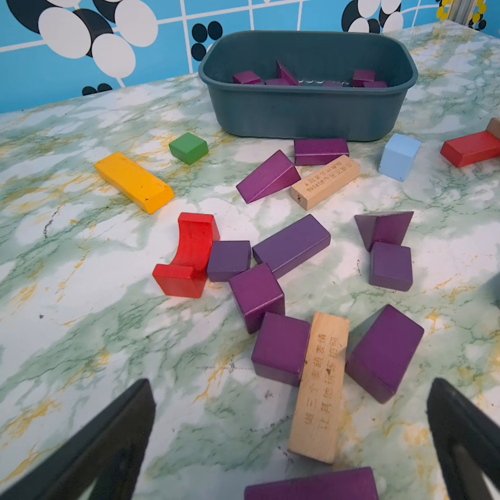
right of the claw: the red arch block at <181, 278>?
No
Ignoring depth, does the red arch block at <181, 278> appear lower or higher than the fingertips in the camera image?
The red arch block at <181, 278> is higher in the camera image.
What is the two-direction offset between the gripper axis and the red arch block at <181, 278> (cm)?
It's 7.2 cm to the left and 2.6 cm down in the gripper's frame.
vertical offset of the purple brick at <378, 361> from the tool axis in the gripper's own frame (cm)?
In the gripper's frame, the vertical correction needed to align with the purple brick at <378, 361> is 5.1 cm down.
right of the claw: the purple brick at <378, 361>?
Yes
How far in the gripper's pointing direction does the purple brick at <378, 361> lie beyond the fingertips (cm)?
Still 5.5 cm.
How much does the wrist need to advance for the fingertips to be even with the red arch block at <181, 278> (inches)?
3.9 in from the fingertips.
